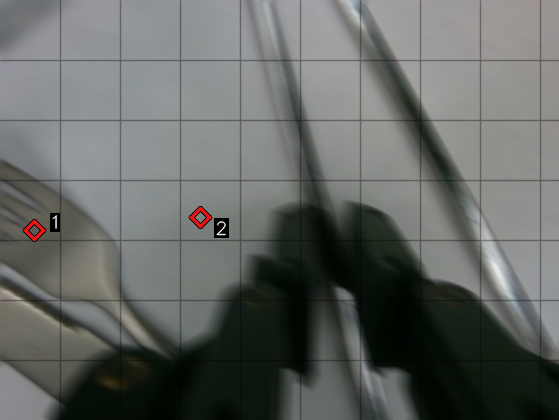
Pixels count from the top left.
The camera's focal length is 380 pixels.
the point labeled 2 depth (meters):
0.11
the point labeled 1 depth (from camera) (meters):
0.10
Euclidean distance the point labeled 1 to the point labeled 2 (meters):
0.04
